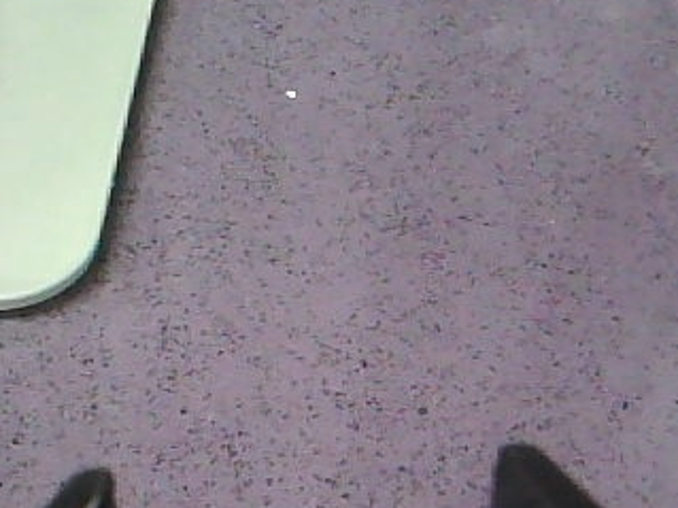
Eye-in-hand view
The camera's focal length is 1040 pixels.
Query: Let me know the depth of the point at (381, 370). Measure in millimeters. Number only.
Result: 374
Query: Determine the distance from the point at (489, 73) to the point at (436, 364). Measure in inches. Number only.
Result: 6.7
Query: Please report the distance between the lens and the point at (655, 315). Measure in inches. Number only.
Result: 16.0
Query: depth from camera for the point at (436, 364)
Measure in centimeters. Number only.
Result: 37.9
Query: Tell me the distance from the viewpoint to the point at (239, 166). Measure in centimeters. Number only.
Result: 43.1
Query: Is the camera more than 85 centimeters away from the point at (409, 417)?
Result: no
